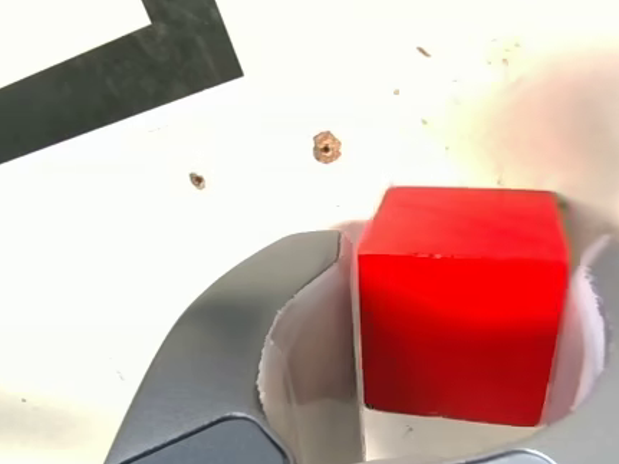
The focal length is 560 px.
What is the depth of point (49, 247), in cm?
17.8
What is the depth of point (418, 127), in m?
0.136
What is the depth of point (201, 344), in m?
0.087
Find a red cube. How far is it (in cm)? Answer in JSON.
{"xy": [460, 266], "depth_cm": 10.6}
